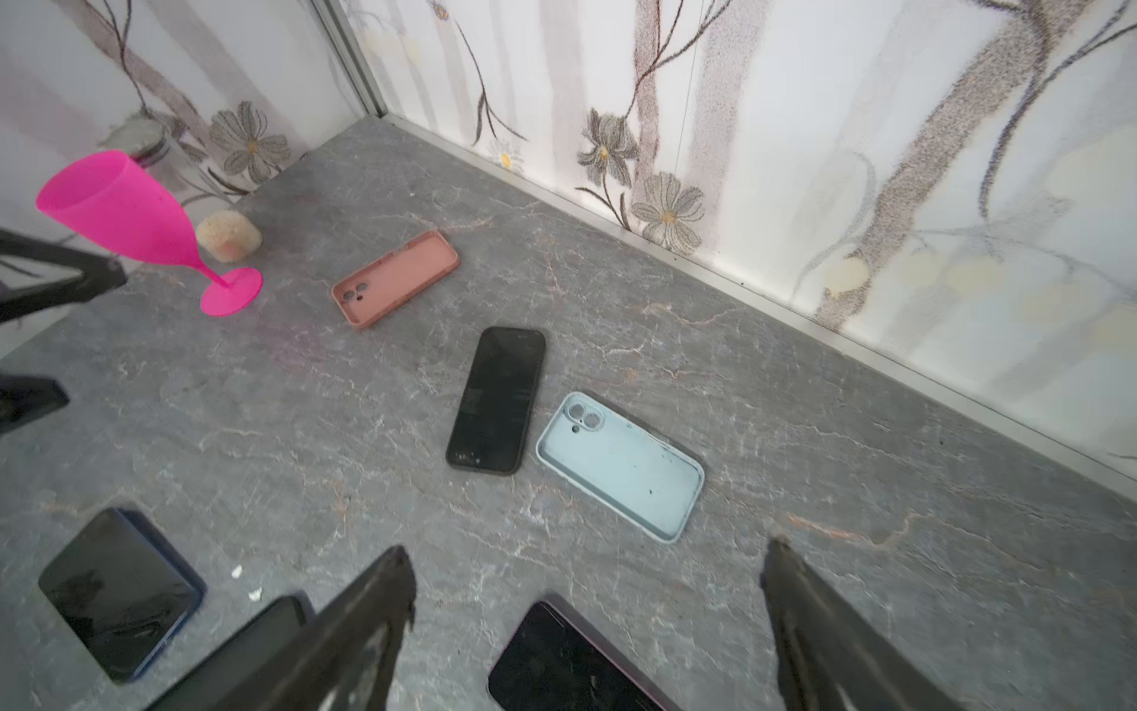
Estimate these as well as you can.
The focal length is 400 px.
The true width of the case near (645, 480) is 0.074 m.
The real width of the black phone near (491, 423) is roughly 0.075 m.
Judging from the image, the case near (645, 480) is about 0.151 m long.
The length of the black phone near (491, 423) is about 0.147 m.
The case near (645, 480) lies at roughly 0.370 m from the camera.
